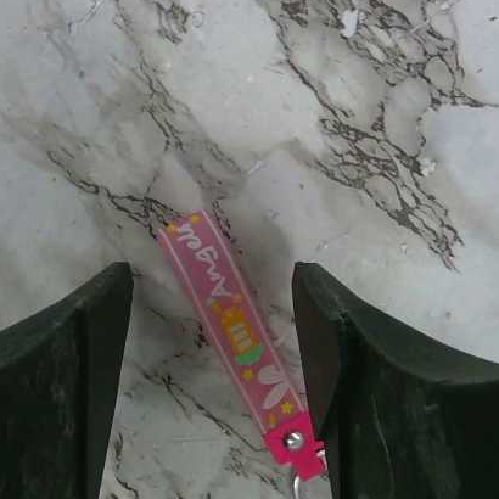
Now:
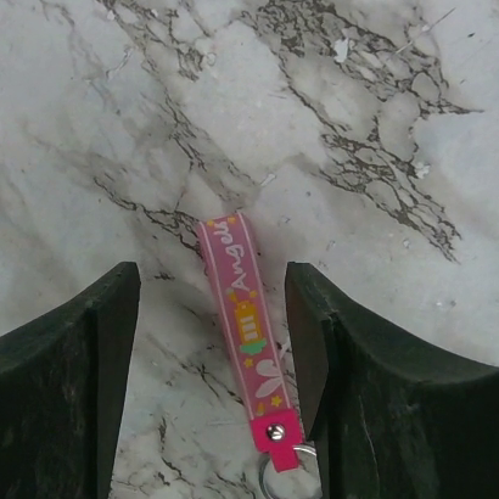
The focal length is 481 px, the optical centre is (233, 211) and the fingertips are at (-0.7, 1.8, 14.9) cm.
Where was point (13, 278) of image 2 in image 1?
out of view
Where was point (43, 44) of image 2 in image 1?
out of view
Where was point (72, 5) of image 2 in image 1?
out of view
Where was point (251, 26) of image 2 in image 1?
out of view
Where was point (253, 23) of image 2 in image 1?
out of view
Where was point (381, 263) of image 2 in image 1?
[376, 268]
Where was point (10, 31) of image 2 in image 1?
out of view
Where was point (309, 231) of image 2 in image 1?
[299, 229]
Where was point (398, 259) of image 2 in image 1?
[394, 265]
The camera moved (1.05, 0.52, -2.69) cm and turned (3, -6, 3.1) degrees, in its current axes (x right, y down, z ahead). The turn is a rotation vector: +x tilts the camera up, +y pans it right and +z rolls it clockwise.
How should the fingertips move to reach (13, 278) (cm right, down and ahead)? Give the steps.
Match in image 1: out of view, so can't triangulate
Estimated depth ≈ 19.7 cm
Right of the camera = (x - centre x) * depth / focal length = (13 - 233) * 19.7 / 481 = -9.0 cm
Down from the camera = (y - centre y) * depth / focal length = (278 - 211) * 19.7 / 481 = 2.7 cm
Offset = (right, down, depth) - fingertips = (-9.0, 2.7, 19.7) - (-0.7, 1.8, 14.9) = (-8.3, 0.9, 4.8) cm
Between the fingers? no
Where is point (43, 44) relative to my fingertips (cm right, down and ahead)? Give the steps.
Match in image 1: out of view, so can't triangulate
Estimated depth ≈ 19.1 cm
Right of the camera = (x - centre x) * depth / focal length = (43 - 233) * 19.1 / 481 = -7.5 cm
Down from the camera = (y - centre y) * depth / focal length = (44 - 211) * 19.1 / 481 = -6.6 cm
Offset = (right, down, depth) - fingertips = (-7.5, -6.6, 19.1) - (-0.7, 1.8, 14.9) = (-6.8, -8.4, 4.2) cm
Between the fingers? no
